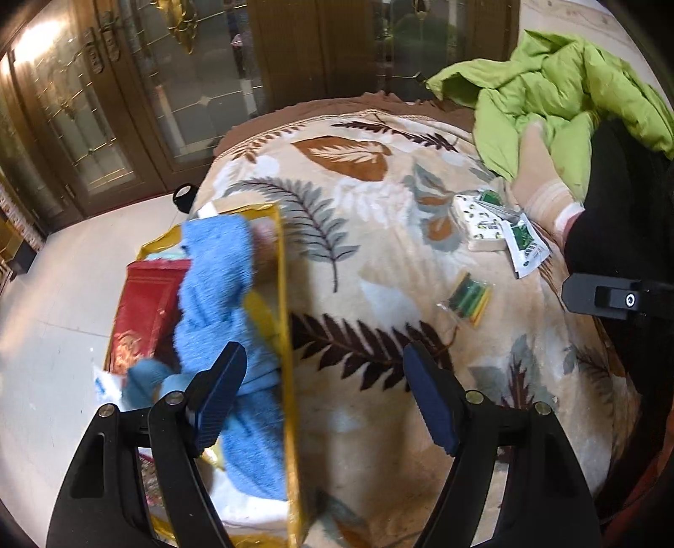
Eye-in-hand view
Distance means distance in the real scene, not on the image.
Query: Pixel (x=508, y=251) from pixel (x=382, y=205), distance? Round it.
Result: Measured point to point, pixel (x=508, y=251) and pixel (x=382, y=205) are 6 in apart.
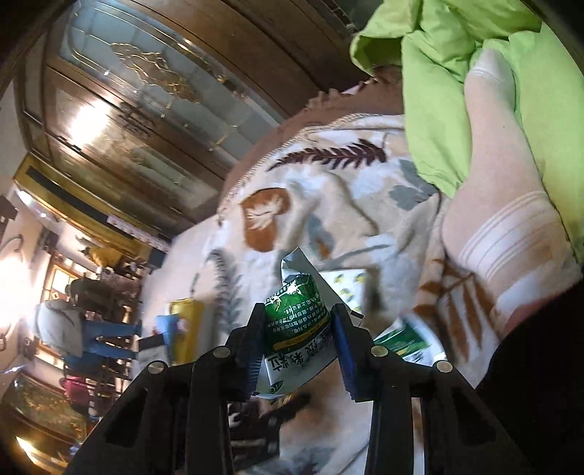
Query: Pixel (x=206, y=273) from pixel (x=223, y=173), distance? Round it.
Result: Measured point to point, pixel (x=206, y=273) and pixel (x=223, y=173) are 42 in apart.
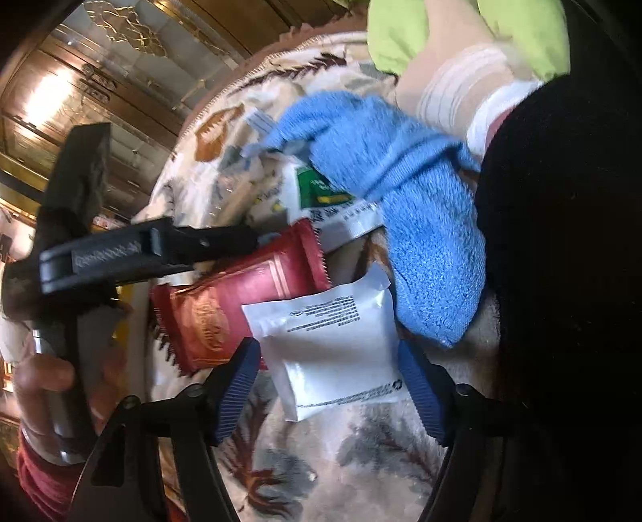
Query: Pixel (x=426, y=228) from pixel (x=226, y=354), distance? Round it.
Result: Measured point to point, pixel (x=426, y=228) and pixel (x=226, y=354) are 6 in apart.
